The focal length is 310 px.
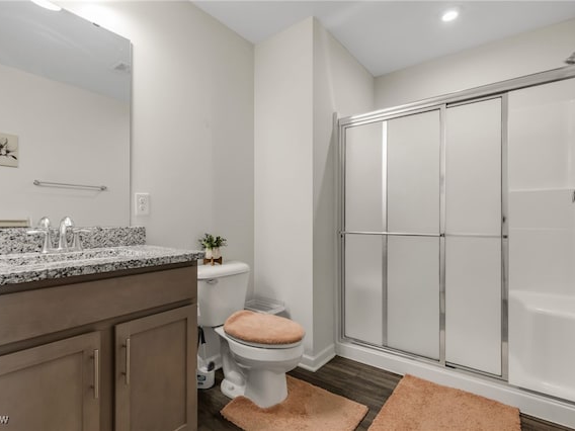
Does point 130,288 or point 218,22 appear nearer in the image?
point 130,288

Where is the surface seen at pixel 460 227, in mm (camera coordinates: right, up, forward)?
(1098, -75, 2011)

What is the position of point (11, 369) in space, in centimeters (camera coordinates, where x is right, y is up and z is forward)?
(-77, -43, 83)

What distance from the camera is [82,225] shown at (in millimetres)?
1495

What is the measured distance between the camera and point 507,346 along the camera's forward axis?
1.84 metres

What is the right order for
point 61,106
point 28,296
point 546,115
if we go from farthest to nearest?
point 546,115
point 61,106
point 28,296

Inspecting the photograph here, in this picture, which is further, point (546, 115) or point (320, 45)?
point (320, 45)

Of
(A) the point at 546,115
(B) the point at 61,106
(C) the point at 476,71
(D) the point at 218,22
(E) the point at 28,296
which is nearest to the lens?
(E) the point at 28,296

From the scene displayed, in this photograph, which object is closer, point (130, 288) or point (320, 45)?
point (130, 288)

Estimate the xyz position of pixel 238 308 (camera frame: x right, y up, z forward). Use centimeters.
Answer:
(-32, -59, 196)

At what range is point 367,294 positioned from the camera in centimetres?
237

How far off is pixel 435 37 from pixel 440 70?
0.42 meters

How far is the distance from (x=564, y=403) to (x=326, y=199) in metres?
1.73

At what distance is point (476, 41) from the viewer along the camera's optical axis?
2.62 metres

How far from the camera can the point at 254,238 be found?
250 centimetres

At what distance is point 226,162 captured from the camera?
88.8 inches

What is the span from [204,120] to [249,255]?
1.06 m

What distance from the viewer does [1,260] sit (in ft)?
3.70

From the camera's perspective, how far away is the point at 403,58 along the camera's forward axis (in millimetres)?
2883

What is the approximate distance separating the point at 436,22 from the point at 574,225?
1.67 meters

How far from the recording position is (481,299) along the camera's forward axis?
1947mm

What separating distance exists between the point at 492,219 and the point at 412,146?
682 millimetres

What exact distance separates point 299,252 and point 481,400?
1364mm
